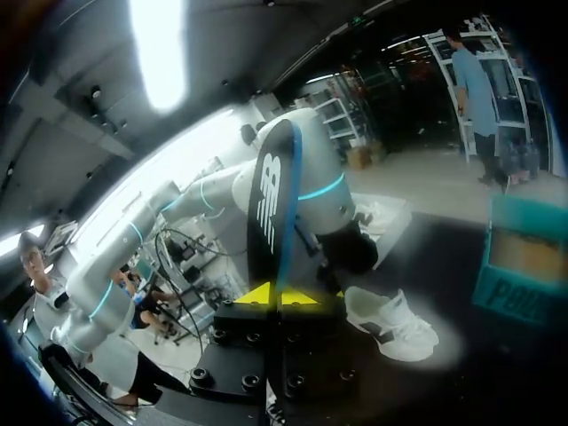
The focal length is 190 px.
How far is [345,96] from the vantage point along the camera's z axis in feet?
8.68

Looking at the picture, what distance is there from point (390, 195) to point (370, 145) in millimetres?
1438

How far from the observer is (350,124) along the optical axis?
328.5 centimetres

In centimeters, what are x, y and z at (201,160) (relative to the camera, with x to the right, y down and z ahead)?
(-185.7, -129.3, 411.5)

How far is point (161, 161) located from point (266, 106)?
3.13 m

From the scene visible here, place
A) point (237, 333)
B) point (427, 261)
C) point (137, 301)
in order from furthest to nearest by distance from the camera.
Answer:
point (137, 301), point (427, 261), point (237, 333)

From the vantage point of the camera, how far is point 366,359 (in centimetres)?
31.9

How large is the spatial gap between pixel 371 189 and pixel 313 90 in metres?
3.38

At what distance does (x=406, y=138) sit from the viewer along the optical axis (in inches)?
127.75

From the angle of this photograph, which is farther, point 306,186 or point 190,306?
point 190,306

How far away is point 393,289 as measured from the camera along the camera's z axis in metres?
0.45

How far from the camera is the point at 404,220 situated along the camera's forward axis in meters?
0.59

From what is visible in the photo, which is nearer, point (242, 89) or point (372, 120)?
point (372, 120)

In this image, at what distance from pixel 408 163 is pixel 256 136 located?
3.55 m

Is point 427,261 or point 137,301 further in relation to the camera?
point 137,301

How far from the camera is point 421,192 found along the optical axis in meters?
1.77

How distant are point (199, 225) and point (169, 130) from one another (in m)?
2.48

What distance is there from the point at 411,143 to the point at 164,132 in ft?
18.39

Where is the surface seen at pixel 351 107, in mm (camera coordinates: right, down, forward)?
(1284, -1850, 2710)

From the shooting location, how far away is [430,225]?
534 mm

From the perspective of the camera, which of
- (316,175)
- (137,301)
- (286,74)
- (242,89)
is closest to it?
(316,175)

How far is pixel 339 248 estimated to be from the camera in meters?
0.32

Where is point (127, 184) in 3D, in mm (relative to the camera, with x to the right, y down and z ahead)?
(-3649, -722, 3415)
